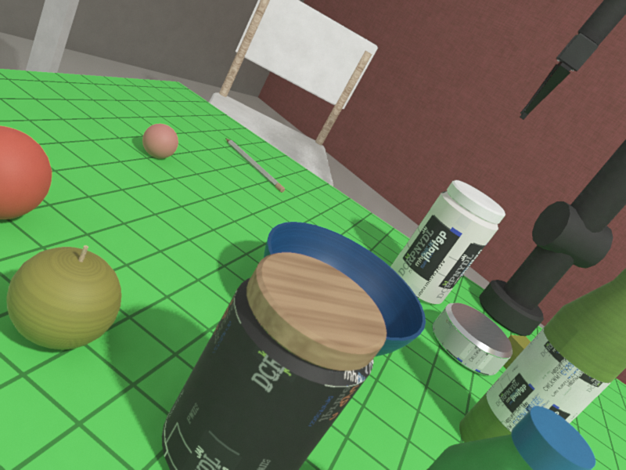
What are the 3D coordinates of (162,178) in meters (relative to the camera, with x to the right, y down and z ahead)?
(-0.166, -0.062, 0.566)

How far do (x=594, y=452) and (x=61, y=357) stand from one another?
519 millimetres

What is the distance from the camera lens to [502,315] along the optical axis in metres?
0.692

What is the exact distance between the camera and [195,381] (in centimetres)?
26.8

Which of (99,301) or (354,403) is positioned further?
(354,403)

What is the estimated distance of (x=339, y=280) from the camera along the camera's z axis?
0.282 metres

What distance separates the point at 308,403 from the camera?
0.781 ft

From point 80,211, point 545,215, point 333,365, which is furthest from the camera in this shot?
point 545,215

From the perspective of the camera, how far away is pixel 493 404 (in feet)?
1.383

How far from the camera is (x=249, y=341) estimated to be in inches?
9.29

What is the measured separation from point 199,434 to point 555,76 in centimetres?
83.3

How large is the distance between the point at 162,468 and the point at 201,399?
5.6 cm

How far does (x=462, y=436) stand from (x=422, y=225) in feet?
0.850

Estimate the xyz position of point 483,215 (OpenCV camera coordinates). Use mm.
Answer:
(192, -22, 579)

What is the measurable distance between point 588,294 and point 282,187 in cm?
41.5

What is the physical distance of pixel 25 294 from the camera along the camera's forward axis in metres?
0.280

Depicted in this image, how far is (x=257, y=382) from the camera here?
0.236 m

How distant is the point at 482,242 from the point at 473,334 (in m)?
0.115

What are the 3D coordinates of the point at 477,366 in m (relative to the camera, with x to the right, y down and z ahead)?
(0.172, 0.137, 0.539)

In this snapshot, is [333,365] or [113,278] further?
[113,278]

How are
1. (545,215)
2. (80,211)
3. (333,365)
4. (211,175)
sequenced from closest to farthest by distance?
(333,365) → (80,211) → (211,175) → (545,215)

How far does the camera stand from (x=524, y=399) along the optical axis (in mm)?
401

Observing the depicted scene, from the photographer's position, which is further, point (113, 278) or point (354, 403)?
point (354, 403)
